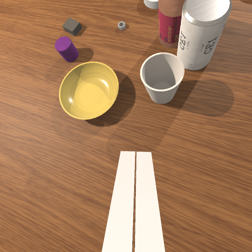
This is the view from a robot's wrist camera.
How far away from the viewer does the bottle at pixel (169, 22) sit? ~32.4 cm
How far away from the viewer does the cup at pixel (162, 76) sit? ~35.2 cm
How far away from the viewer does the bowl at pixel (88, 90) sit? ~39.6 cm
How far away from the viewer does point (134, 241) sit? ~31.0 cm
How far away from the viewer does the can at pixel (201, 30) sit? ~26.4 cm
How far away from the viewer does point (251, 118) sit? ~32.3 cm
